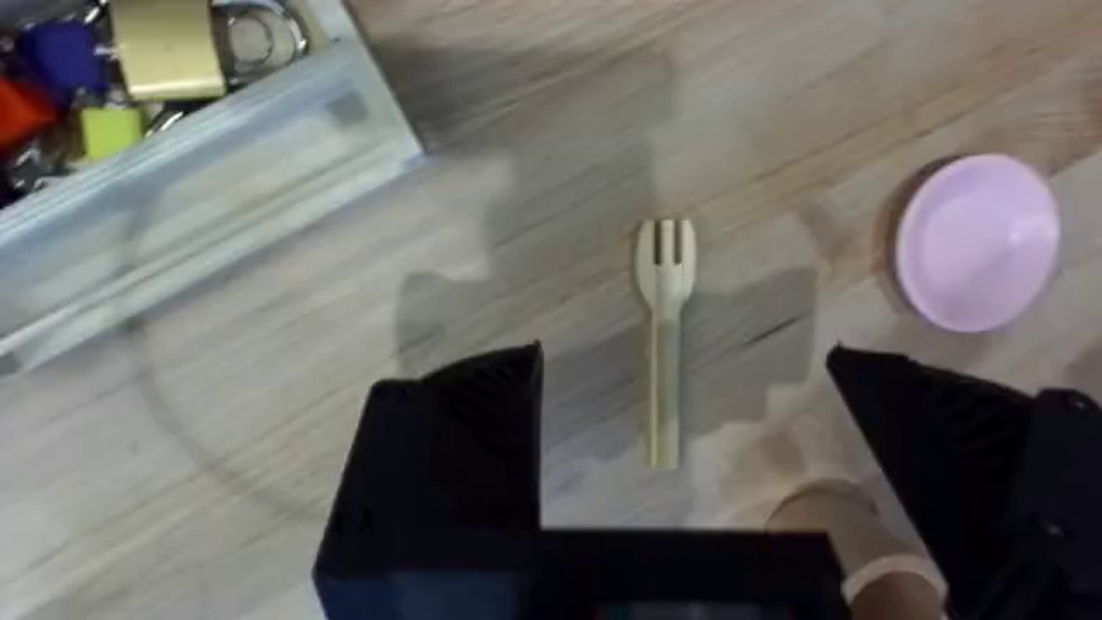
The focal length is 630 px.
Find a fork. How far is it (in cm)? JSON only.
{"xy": [663, 250], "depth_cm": 27.0}
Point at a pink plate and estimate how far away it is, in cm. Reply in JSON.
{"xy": [977, 243], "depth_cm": 28.7}
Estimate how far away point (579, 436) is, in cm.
28.1
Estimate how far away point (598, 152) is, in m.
0.26
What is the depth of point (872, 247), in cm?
28.6
